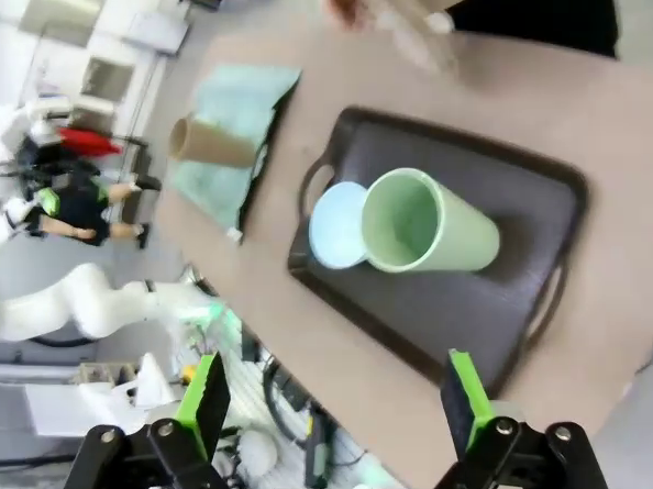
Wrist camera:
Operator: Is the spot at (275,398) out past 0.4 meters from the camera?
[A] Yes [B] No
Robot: A
